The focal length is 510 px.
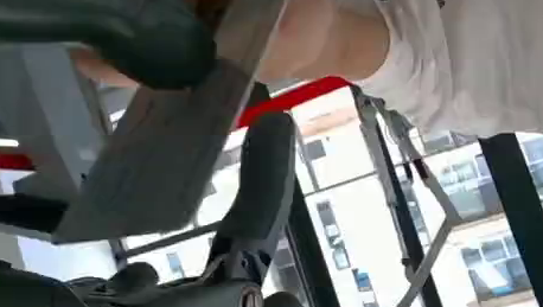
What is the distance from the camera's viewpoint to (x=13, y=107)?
1.151m

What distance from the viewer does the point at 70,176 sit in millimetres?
1139

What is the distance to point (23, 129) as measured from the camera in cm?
115.0

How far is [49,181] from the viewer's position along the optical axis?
1.146m

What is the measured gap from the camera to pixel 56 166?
45.00 inches
